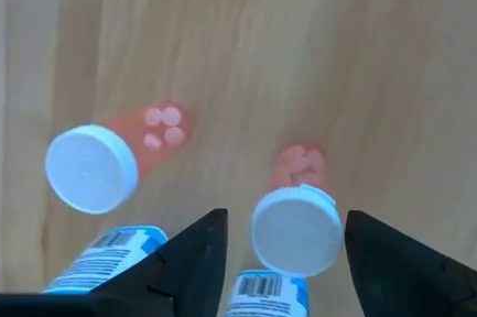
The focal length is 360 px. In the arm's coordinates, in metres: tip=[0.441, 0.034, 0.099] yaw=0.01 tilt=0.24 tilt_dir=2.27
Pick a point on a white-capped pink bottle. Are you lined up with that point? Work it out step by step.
White-capped pink bottle: pixel (295, 229)
Going straight down, the gripper lands at: (285, 223)
Error right in the image: about 0.004 m
Error up in the image: about 0.001 m
Image right, in the arm's axes = (cos(yaw), sin(yaw)) = (cos(0.01), sin(0.01)) = (1.000, 0.010)
Image up, in the arm's axes = (-sin(yaw), cos(yaw)) = (-0.010, 1.000)
Move = error right * image right + error up * image up = 0.004 * (1.000, 0.010) + 0.001 * (-0.010, 1.000) = (0.004, 0.001) m
Target = tip + move = (0.441, 0.034) + (0.004, 0.001) = (0.445, 0.035) m
Length of the move = sqrt(0.004^2 + 0.001^2) = 0.004 m
Lined up (within 0.02 m)? 0.004 < 0.02, so yes
